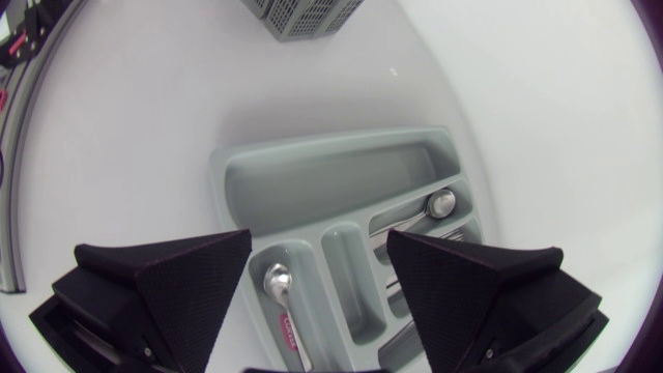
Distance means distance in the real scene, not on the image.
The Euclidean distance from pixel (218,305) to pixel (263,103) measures 0.238 m.
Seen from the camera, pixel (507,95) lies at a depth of 0.445 m.
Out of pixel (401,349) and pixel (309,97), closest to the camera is pixel (401,349).
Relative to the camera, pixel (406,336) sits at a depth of 0.235 m.
